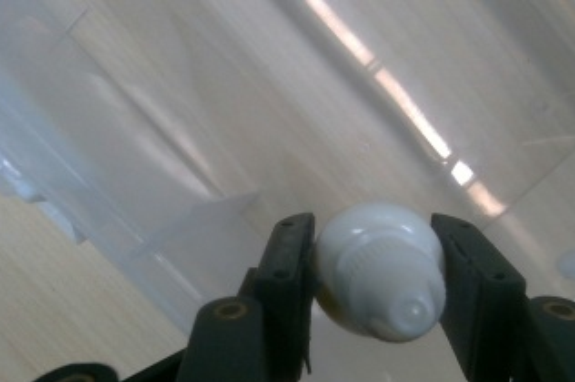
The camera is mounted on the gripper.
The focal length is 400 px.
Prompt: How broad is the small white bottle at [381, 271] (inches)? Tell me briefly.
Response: The real-world width of the small white bottle at [381, 271] is close to 1.1 inches.

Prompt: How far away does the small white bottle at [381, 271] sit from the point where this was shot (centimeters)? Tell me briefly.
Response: In this image, the depth of the small white bottle at [381, 271] is roughly 7.5 centimeters.

